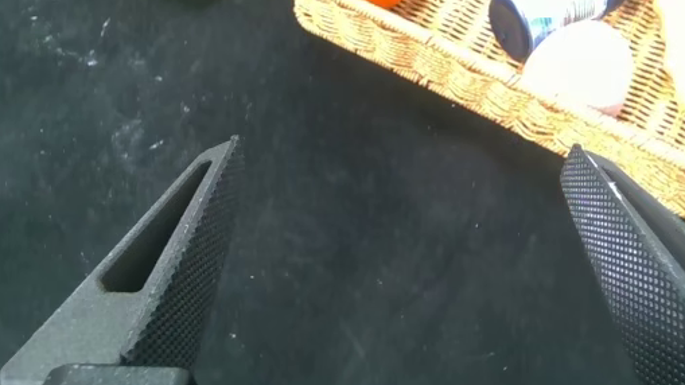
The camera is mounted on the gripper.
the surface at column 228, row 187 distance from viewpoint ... 11.8 cm
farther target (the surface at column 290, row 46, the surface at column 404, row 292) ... the surface at column 290, row 46
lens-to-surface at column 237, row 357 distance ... 30.1 cm
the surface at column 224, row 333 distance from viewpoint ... 30.6 cm
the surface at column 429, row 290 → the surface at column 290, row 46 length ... 21.7 cm
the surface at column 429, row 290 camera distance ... 29.0 cm
